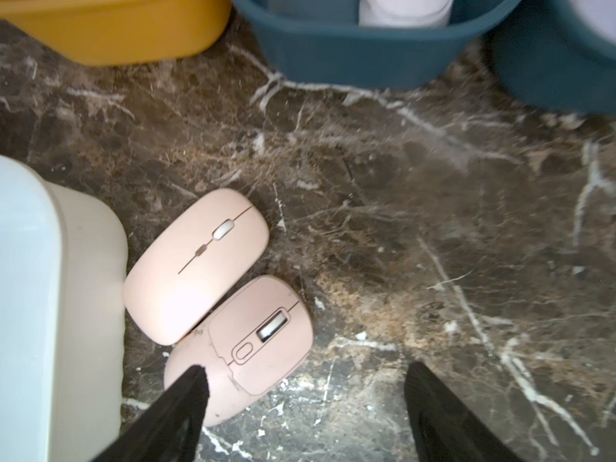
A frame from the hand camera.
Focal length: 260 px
- the yellow plastic box at (101, 32) horizontal offset from tool tip: 5.0 inches left
- the pale pink oval mouse at (250, 343) side relative to gripper (left/right): left
- horizontal and vertical TCP correction for the dark teal plastic box at (324, 53): 0.3 inches right / 4.1 inches up
- fingertip approach distance the dark teal plastic box at (324, 53): 4.3 inches
- tool tip to the yellow plastic box at (101, 32) along axis: 5.1 inches
